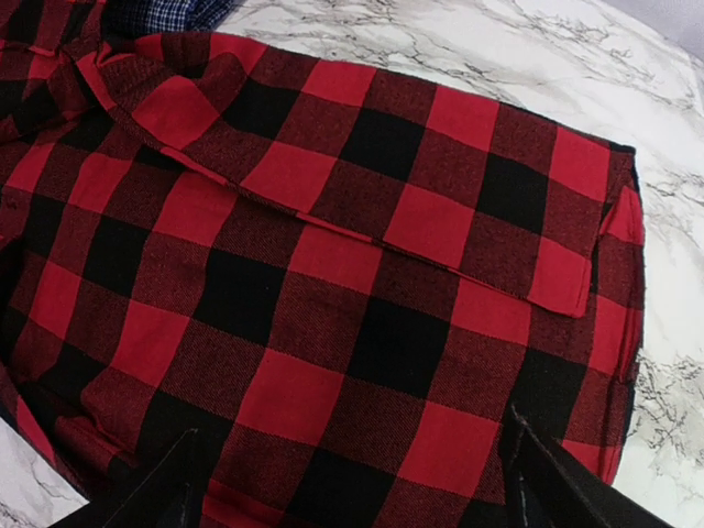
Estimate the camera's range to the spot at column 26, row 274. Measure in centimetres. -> 18.9 cm
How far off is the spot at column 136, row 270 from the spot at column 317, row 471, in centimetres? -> 13.9 cm
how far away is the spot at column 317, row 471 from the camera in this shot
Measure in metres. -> 0.156 m
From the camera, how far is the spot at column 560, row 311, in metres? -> 0.167 m
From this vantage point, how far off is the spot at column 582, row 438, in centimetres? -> 15.1 cm
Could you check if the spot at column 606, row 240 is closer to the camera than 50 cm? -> yes
